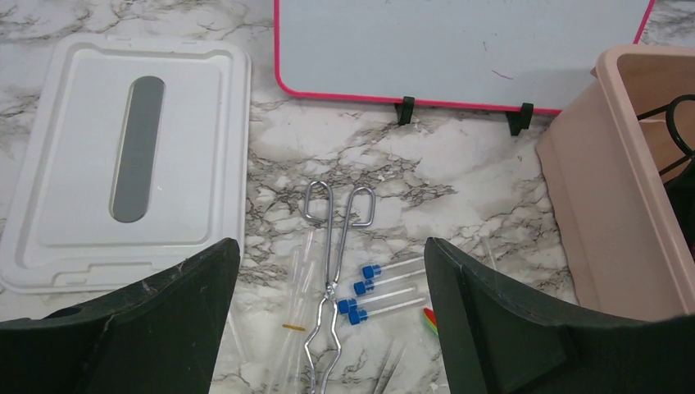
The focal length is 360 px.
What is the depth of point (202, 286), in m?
0.11
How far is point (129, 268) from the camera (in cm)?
32.7
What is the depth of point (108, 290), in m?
0.33
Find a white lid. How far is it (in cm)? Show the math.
Position in the image: (70, 250)
Endpoints: (24, 162), (245, 171)
Size in pixels = √((245 - 24)² + (171 - 162)²) = 221 px
Physical size ≈ 21.1 cm
Depth = focal length · physical size / size in pixels = 360 · 21.1 / 221 = 34.4 cm
